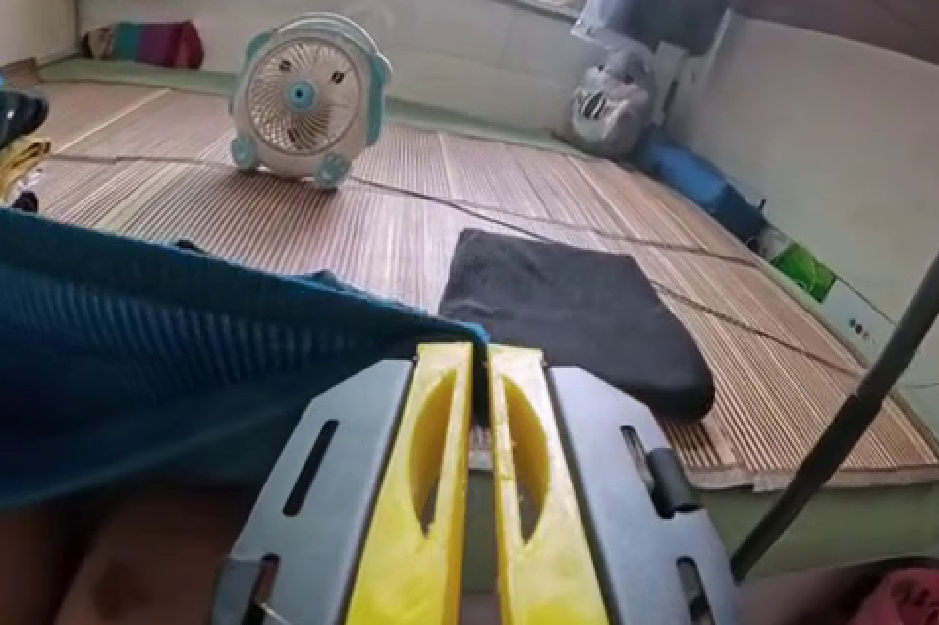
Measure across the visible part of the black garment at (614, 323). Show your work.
True span ≈ 37.9 cm
Edge pixels: (455, 252), (706, 364)
Apparent span = sqrt((706 - 455)^2 + (364 - 252)^2) = 275 px
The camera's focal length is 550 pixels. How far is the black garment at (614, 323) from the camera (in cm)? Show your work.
Distance = focal length * true span / apparent span = 550 * 37.9 / 275 = 75.8 cm
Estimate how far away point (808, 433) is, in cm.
71.9
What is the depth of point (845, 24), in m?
1.068
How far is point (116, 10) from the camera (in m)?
1.471
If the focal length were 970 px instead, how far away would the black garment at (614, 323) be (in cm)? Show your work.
Distance = focal length * true span / apparent span = 970 * 37.9 / 275 = 133.7 cm
